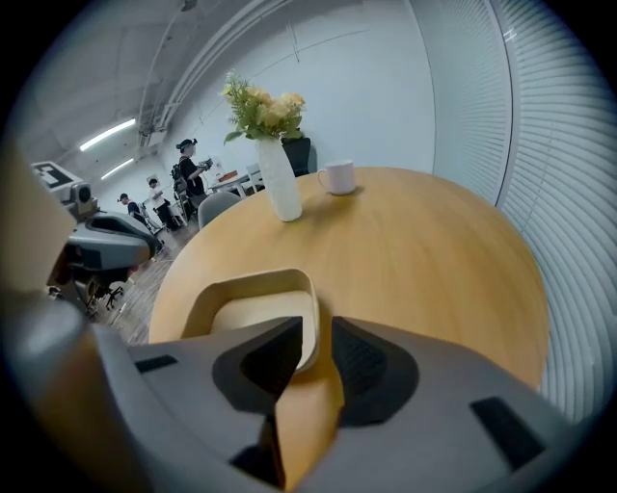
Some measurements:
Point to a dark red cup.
Not found.

